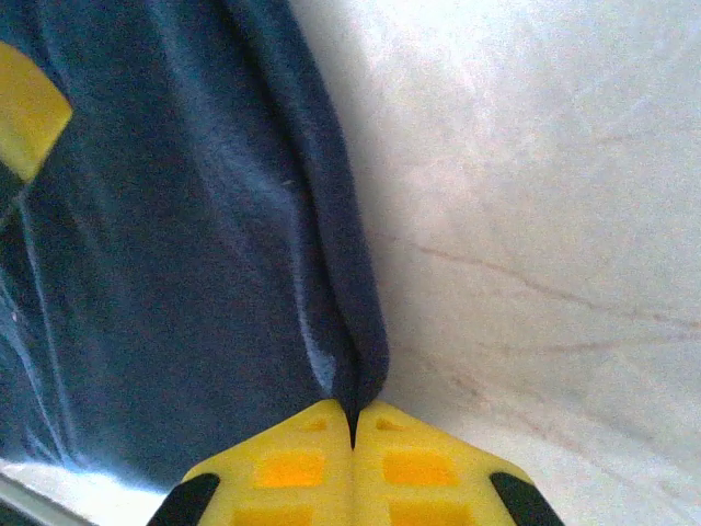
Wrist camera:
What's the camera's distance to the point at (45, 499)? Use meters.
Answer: 0.292 meters or so.
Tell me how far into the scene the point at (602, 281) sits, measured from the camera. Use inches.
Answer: Roughly 2.9 inches.
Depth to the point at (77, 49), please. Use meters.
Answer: Its depth is about 0.111 meters.
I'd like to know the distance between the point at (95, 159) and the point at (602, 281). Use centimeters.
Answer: It comes to 13.0 centimeters.
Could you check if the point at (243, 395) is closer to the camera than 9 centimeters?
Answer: No
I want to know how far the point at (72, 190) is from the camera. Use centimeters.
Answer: Around 13.2 centimeters.
